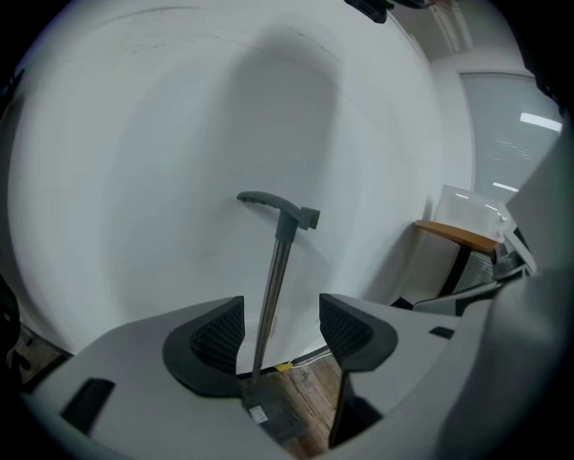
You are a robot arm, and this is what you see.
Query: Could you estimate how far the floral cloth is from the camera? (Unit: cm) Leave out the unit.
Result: not in the image
Query: Given point (x=228, y=287) and point (x=221, y=123), return the one closer to the camera.
Result: point (x=221, y=123)
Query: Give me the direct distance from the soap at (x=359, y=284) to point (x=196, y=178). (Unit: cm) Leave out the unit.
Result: not in this picture
Query: Give the pixel coordinates of a metal shaft.
Result: (x=273, y=269)
Query: What depth would a depth sensor at the camera report for point (x=188, y=238)? (Unit: cm) Leave out the unit.
Result: 17.3
